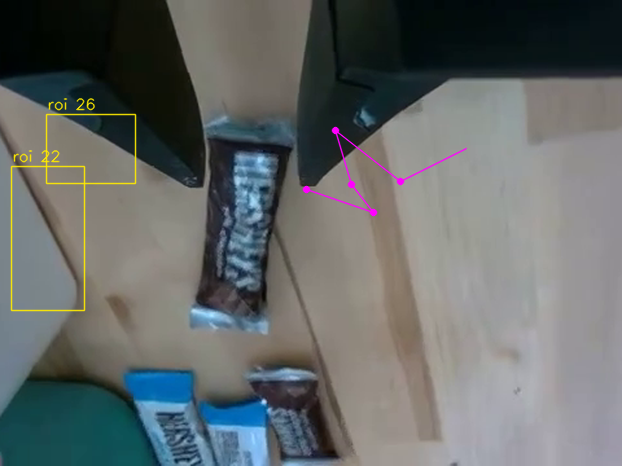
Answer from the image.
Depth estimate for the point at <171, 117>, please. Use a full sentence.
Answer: From the viewpoint of this photo, the point at <171, 117> is 8.5 centimeters away.
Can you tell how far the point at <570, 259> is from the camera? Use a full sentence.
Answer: The z-distance from the camera to the point at <570, 259> is 15.6 centimeters.
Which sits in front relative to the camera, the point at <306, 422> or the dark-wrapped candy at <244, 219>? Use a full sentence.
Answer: Measured from the camera, the closer of the point at <306, 422> and the dark-wrapped candy at <244, 219> is the dark-wrapped candy at <244, 219>.
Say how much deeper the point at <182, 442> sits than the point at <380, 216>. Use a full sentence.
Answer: Along the optical axis, the point at <182, 442> lies beyond the point at <380, 216> by 5.0 centimeters.
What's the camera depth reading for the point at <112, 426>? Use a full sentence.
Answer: The camera is separated from the point at <112, 426> by 19.0 centimeters.
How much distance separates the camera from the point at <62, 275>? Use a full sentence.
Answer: Looking through the camera, the point at <62, 275> is about 17.0 centimeters away.
